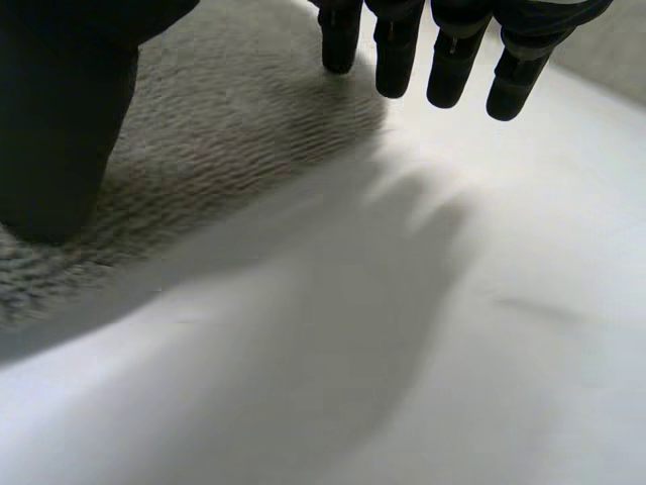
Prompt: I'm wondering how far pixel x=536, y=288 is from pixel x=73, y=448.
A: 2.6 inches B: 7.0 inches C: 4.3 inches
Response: B: 7.0 inches

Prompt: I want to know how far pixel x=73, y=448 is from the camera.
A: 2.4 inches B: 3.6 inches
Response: B: 3.6 inches

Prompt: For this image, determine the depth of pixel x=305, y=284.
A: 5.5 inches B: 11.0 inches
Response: A: 5.5 inches

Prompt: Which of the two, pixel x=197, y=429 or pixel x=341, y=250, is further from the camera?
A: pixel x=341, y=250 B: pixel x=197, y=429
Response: A: pixel x=341, y=250

